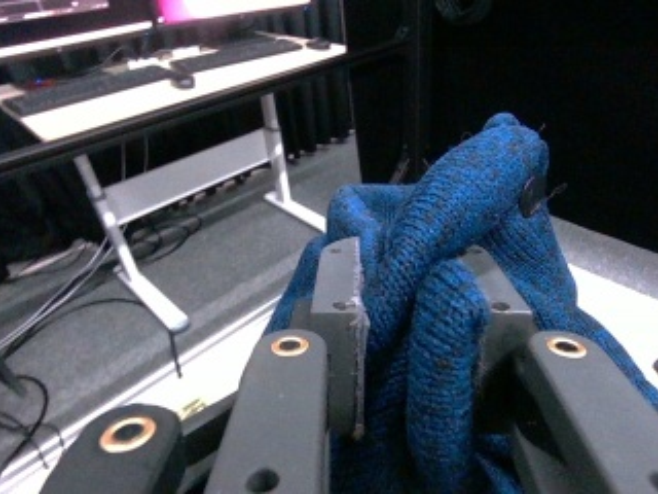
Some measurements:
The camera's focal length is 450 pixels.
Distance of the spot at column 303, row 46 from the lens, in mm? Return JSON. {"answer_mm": 1598}
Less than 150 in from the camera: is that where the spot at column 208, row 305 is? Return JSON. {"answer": true}
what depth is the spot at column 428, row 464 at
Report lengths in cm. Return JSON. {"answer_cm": 7.5}
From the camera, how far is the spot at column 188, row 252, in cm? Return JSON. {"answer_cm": 193.6}
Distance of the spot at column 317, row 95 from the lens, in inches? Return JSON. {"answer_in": 98.5}
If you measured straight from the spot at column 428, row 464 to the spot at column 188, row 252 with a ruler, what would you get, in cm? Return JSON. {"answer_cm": 195.7}
